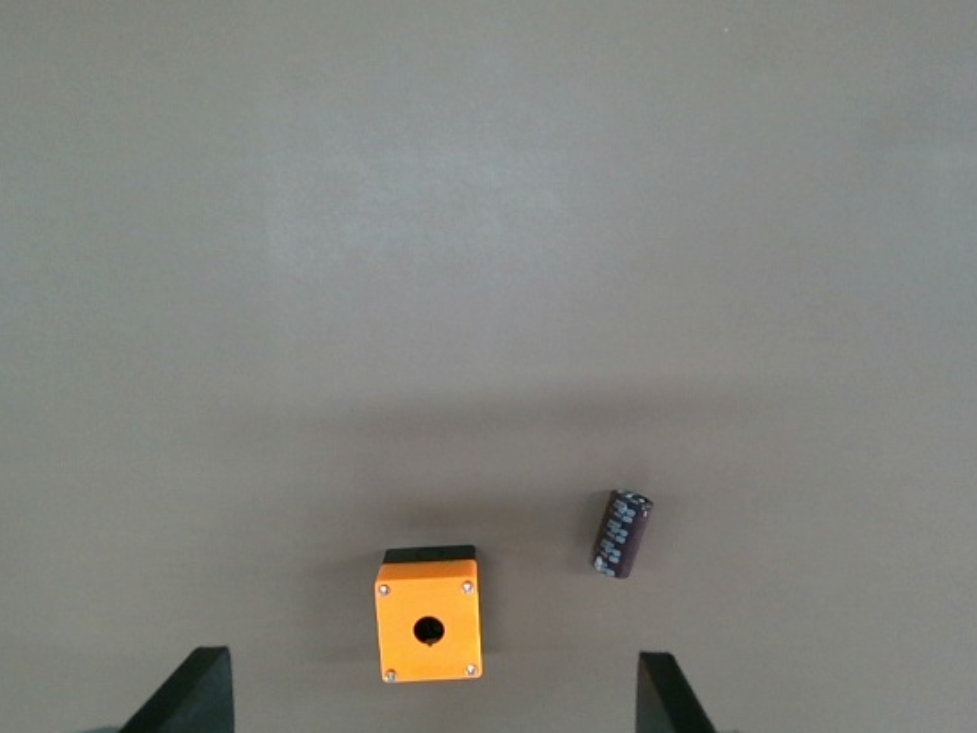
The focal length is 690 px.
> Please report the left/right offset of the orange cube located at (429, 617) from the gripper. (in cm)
left 2.8 cm
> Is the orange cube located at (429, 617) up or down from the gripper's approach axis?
down
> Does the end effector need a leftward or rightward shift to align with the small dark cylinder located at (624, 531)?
right
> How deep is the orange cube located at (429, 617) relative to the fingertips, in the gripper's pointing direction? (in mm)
329 mm
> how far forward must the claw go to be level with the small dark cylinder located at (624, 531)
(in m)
0.354 m
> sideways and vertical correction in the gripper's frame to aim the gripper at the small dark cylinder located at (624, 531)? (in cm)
right 11.8 cm and down 6.8 cm
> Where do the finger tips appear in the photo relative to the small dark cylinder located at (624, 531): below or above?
below
